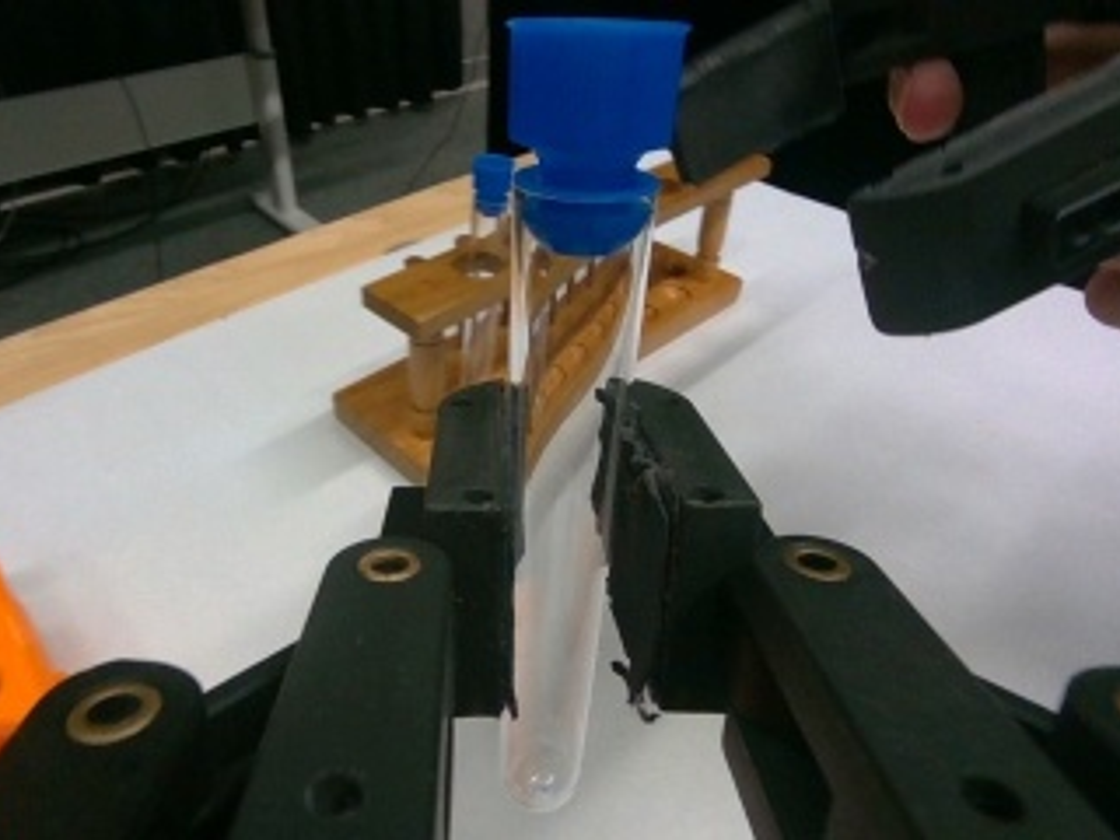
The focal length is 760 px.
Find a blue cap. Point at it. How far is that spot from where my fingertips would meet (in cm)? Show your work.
Where the fingertips would meet: at (551, 471), depth ≈ 11.4 cm
Blue cap: at (596, 64), depth ≈ 5.6 cm
Ahead = object depth − fingertip depth = 5.6 − 11.4 = -5.8 cm
Right of the fingertips ≈ -0.1 cm
Down from the fingertips ≈ -3.4 cm
Distance = √(ahead² + right² + down²) = √((-5.8)² + (-0.1)² + (-3.4)²) = 6.7 cm
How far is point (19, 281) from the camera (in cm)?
168.3
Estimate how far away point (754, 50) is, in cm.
16.2
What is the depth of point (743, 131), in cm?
17.1
